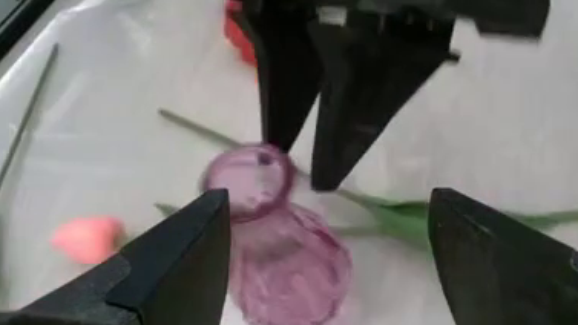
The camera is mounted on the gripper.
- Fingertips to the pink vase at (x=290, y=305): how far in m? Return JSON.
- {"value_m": 0.129}
